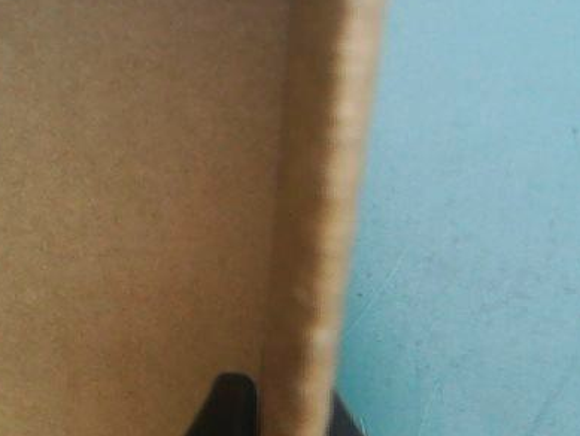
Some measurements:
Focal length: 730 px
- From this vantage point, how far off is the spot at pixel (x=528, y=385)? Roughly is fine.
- 307 mm.
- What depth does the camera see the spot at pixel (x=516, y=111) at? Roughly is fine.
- 330 mm.
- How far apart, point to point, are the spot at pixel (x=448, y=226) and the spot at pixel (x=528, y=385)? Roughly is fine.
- 74 mm.
